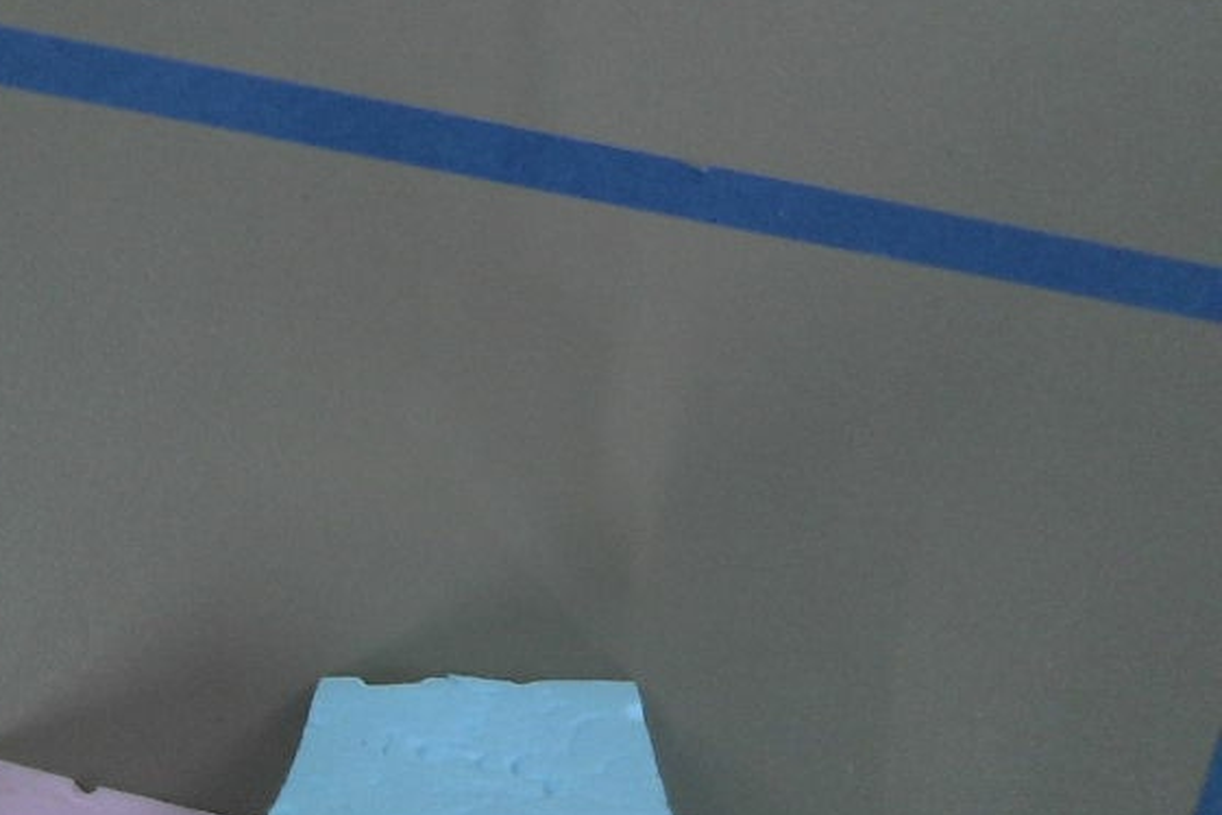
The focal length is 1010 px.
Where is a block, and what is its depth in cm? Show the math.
Location: (445, 794)
Endpoints: (282, 794), (663, 794)
Apparent size = 663 - 282 = 381 px
Real size ≈ 5.9 cm
Distance from the camera = focal length * real size / apparent size = 1010 * 5.9 / 381 = 15.6 cm
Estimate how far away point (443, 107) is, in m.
0.178
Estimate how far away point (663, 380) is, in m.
0.187
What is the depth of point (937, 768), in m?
0.202
